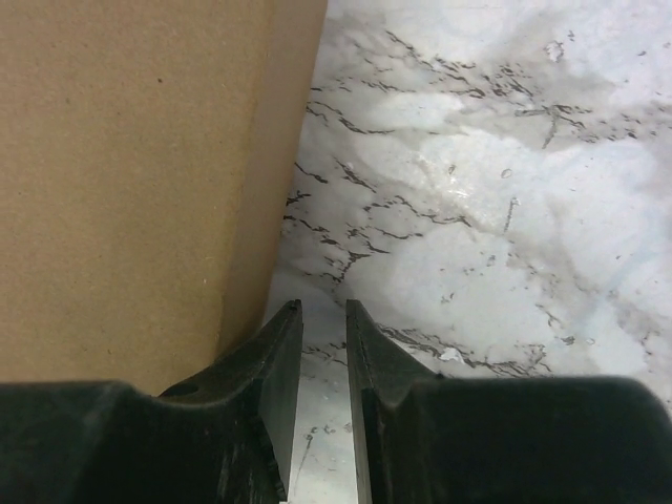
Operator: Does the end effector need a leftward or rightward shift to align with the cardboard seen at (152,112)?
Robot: left
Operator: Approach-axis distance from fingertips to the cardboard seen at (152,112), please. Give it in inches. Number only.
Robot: 0.7
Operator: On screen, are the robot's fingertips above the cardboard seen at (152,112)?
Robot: no
